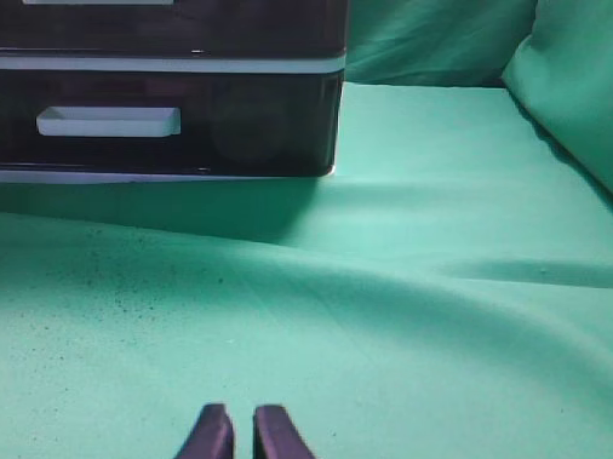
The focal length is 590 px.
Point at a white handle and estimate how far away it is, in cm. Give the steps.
Position in the image: (66, 121)
Opposite edges: (36, 121), (179, 122)
Size in the image = √((179 − 36)² + (122 − 121)²) = 143 px
Actual size ≈ 9.4 cm
Distance = focal length × actual size / size in the image = 590 × 9.4 / 143 = 38.8 cm
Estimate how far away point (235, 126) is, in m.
0.41
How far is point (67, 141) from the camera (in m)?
0.42
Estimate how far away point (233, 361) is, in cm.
28.6
